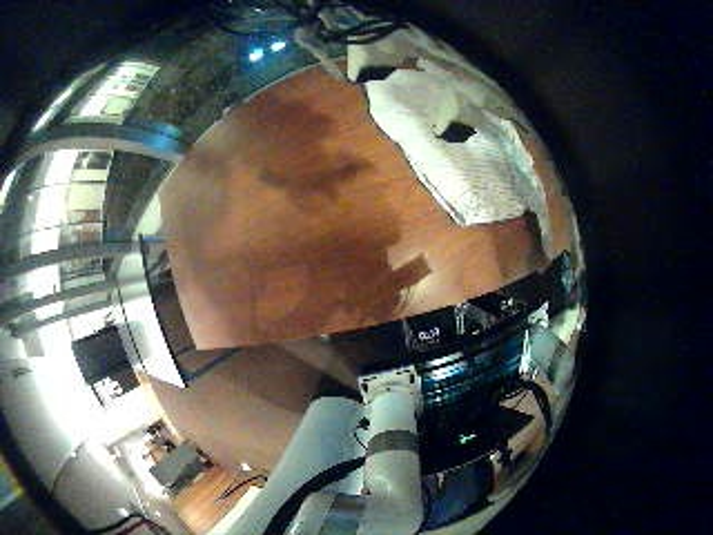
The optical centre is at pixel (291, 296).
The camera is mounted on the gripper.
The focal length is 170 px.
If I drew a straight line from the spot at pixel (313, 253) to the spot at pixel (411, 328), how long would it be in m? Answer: 0.342 m.
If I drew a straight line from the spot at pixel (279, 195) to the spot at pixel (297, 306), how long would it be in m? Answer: 0.217 m.
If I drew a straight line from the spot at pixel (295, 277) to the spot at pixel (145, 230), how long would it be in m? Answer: 1.154 m.
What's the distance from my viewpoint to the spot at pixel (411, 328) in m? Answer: 0.382 m.
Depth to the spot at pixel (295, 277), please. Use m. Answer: 0.306 m.
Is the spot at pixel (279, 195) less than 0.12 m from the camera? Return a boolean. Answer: False
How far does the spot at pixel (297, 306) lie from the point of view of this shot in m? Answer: 0.316 m.
